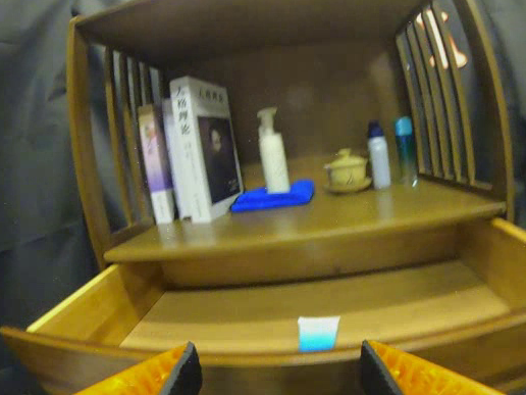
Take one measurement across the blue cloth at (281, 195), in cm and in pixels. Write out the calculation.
True size ≈ 14.9 cm
Edge pixels: (231, 206), (313, 189)
Size in pixels = √((313 - 231)² + (206 - 189)²) = 84 px
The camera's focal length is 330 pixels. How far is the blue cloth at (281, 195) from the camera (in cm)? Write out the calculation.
Distance from the camera = focal length · true size / size in pixels = 330 · 14.9 / 84 = 58.5 cm
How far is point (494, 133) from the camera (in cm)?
33.9
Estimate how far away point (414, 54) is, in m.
0.54
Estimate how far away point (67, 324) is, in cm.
26.5
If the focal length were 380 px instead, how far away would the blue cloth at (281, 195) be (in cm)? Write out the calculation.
Distance from the camera = focal length · true size / size in pixels = 380 · 14.9 / 84 = 67.4 cm
